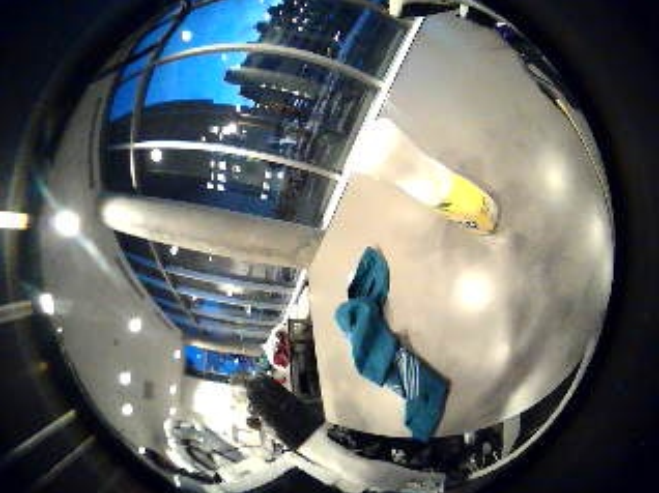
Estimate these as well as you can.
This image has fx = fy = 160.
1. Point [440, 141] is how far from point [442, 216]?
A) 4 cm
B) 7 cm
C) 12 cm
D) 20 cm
D
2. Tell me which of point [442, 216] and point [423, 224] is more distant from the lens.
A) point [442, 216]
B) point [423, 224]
B
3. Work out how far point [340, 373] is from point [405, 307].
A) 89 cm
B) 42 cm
B
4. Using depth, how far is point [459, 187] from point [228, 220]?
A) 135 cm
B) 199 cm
B
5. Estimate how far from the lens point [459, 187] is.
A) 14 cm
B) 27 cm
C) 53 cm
A
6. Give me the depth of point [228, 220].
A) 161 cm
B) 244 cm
A
